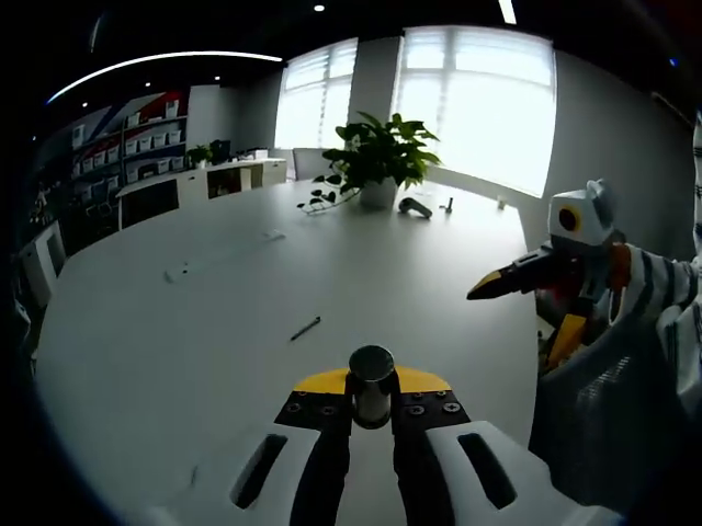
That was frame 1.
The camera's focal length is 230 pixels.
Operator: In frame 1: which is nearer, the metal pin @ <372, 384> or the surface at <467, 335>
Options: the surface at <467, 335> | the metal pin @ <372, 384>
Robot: the metal pin @ <372, 384>
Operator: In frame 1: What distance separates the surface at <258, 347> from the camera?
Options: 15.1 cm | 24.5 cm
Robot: 24.5 cm
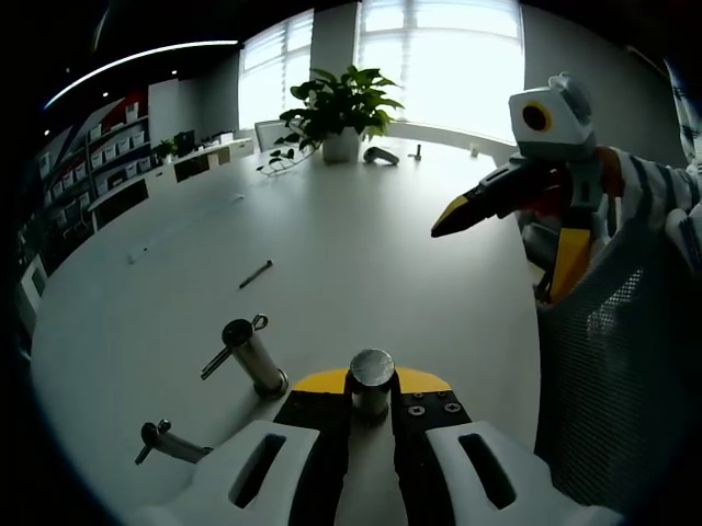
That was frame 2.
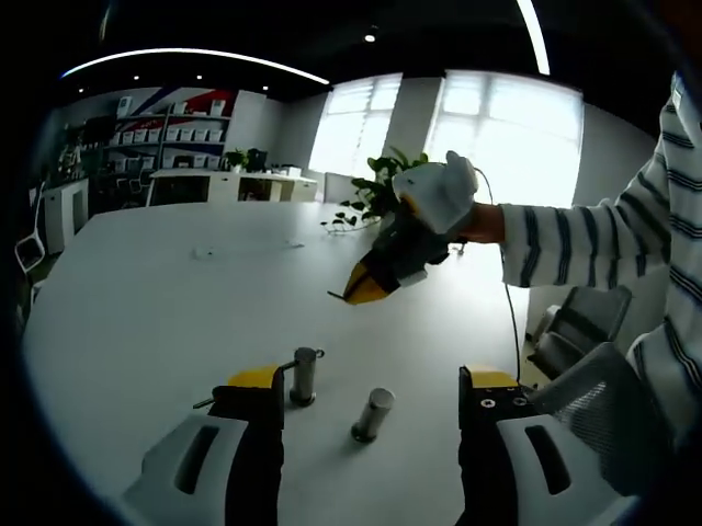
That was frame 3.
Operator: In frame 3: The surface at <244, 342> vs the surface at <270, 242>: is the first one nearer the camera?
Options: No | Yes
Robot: Yes
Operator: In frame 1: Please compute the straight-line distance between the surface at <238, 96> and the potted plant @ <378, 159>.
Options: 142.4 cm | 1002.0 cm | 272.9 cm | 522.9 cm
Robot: 522.9 cm
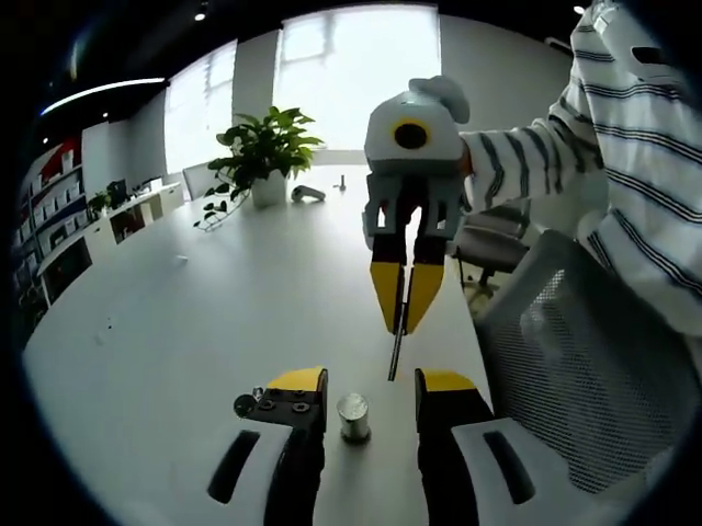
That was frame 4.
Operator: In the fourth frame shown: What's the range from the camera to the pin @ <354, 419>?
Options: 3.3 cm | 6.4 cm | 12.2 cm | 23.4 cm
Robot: 12.2 cm
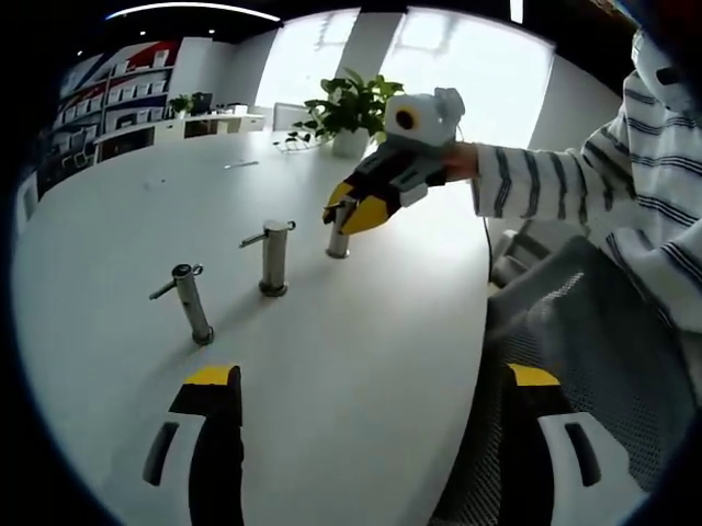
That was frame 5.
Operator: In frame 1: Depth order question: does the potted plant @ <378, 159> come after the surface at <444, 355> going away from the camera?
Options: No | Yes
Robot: Yes
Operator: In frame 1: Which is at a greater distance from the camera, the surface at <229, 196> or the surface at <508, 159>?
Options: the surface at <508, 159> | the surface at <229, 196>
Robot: the surface at <508, 159>
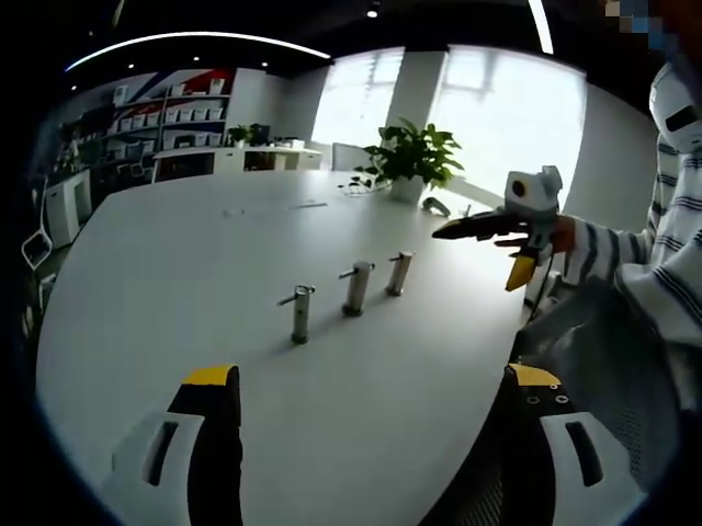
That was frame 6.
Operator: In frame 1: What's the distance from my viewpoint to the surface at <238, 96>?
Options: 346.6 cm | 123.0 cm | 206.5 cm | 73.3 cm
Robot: 346.6 cm
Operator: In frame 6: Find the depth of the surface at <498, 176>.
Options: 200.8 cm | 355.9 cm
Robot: 200.8 cm
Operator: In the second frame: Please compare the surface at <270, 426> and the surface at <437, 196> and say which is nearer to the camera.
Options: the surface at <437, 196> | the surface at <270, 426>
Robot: the surface at <270, 426>
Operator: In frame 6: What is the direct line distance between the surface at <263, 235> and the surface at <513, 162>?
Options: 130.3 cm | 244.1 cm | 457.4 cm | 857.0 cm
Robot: 244.1 cm
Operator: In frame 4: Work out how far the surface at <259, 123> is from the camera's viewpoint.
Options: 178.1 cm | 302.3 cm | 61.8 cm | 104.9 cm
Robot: 61.8 cm
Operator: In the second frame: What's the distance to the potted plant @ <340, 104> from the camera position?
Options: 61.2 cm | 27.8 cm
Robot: 61.2 cm
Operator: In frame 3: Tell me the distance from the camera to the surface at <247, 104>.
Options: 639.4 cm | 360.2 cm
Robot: 360.2 cm
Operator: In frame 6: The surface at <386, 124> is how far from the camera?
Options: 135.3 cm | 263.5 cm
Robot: 263.5 cm
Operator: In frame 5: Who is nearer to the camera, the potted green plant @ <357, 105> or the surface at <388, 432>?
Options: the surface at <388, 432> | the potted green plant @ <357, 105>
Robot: the surface at <388, 432>
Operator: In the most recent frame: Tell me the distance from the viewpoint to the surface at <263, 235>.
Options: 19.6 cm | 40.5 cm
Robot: 40.5 cm
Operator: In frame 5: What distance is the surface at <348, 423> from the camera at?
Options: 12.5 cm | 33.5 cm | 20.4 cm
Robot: 12.5 cm
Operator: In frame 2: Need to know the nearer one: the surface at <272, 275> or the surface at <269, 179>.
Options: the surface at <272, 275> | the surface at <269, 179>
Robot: the surface at <272, 275>
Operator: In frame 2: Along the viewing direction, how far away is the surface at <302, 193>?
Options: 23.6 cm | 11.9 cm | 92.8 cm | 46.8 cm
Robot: 46.8 cm
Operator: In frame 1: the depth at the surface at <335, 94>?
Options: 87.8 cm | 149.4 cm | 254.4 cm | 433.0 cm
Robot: 254.4 cm
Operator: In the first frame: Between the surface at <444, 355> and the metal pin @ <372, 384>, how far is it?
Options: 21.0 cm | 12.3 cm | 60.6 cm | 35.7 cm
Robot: 21.0 cm
